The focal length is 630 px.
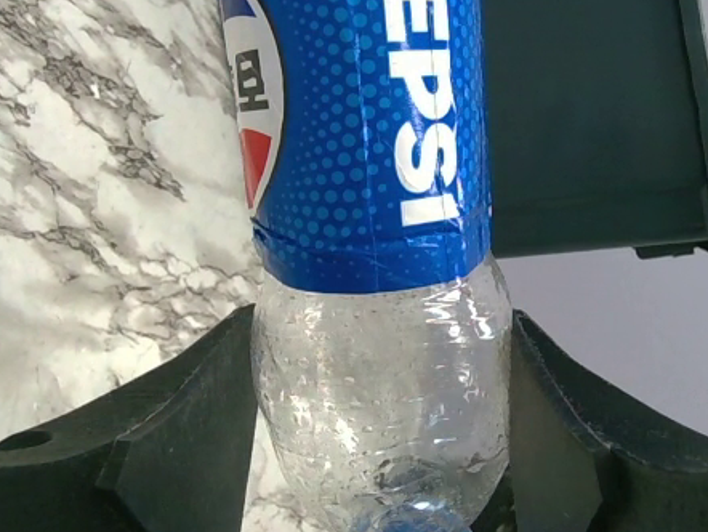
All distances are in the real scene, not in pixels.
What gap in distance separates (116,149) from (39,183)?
6.3 centimetres

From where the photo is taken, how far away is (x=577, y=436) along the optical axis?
0.247 feet

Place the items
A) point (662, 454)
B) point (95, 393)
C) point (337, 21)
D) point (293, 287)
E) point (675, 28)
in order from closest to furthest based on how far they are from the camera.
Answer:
point (662, 454) < point (337, 21) < point (293, 287) < point (95, 393) < point (675, 28)

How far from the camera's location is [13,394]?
0.299 meters

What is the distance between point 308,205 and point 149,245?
0.313m

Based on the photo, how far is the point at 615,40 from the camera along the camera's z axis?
0.387m

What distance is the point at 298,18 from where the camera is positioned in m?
0.098

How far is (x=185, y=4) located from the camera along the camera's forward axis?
1.544ft

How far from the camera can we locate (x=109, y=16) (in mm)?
393

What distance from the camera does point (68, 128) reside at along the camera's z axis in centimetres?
35.1

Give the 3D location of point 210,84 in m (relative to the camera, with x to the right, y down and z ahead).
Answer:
(-0.109, -0.140, 0.487)

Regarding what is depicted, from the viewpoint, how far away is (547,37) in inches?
15.94

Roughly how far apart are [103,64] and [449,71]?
13.23 inches

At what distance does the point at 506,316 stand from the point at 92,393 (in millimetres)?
274

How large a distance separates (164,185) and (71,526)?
37.5 centimetres

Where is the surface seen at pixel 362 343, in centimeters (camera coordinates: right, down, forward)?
(0.2, 1.5, 11.9)

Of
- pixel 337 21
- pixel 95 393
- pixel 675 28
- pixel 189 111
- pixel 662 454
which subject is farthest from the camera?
pixel 189 111

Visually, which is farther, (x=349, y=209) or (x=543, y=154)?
(x=543, y=154)

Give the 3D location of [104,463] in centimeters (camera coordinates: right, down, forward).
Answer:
(-2.7, 2.1, 7.1)

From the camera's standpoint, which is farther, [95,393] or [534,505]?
[95,393]

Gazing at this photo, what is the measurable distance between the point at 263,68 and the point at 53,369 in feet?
0.874

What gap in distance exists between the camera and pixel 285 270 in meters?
0.117

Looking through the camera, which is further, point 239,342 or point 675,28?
point 675,28
